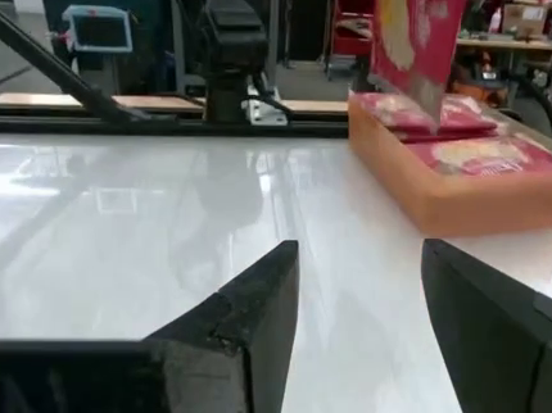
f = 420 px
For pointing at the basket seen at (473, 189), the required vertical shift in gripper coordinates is down.
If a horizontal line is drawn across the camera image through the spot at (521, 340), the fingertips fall above it.
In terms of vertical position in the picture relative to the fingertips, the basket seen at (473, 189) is further up.
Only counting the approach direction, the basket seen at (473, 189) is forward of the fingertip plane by 24 cm.
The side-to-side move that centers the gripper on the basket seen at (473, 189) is 12 cm right.
